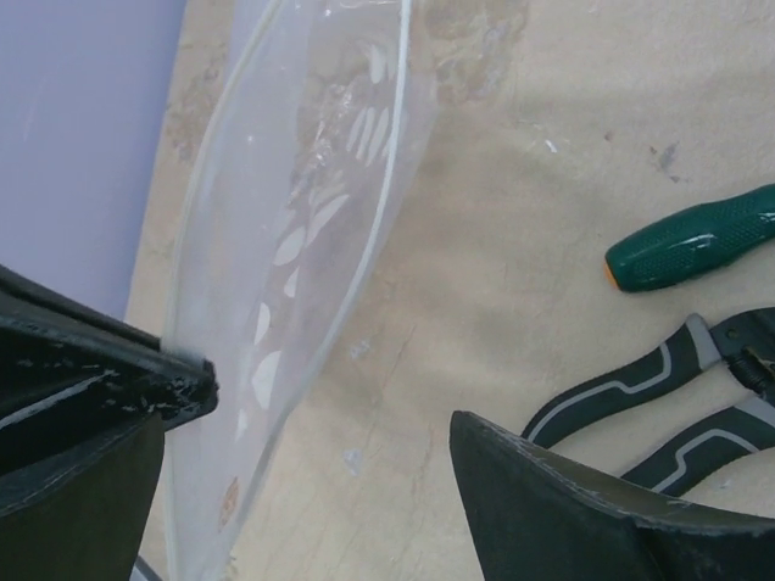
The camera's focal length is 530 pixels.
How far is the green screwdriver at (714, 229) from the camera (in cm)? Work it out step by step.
Real size ≈ 2.4 cm
Edges: (705, 204), (727, 263)
Size in pixels = √((727 − 705)² + (263 − 204)²) = 63 px
Distance from the camera = focal length × real size ÷ size in pixels = 530 × 2.4 ÷ 63 = 20.2 cm
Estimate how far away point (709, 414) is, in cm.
20.9
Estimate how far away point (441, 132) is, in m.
0.316
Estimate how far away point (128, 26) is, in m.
0.546
